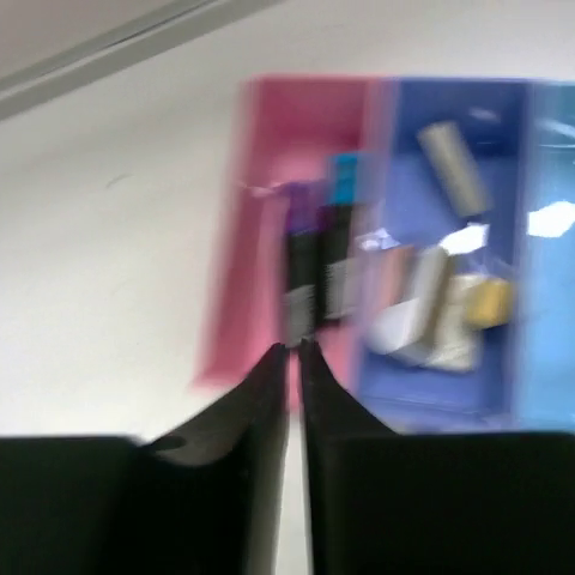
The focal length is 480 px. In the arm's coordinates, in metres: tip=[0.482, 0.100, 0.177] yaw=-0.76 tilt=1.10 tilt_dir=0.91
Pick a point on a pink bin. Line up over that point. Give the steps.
Pink bin: pixel (302, 119)
Where the gripper would land: (354, 372)
Gap right in the image ≈ -0.021 m
Gap up in the image ≈ 0.148 m
Image right, in the arm's axes = (cos(yaw), sin(yaw)) = (cos(-0.76), sin(-0.76)) = (0.725, -0.689)
Image up, in the arm's axes = (-sin(yaw), cos(yaw)) = (0.689, 0.725)
Move = gap right * image right + gap up * image up = -0.021 * (0.725, -0.689) + 0.148 * (0.689, 0.725) = (0.087, 0.122) m
New position = tip + move = (0.482, 0.100) + (0.087, 0.122) = (0.569, 0.222) m
Distance to move = sqrt(0.087^2 + 0.122^2) = 0.150 m
Already lined up (within 0.02 m)? 0.150 >= 0.02, so no
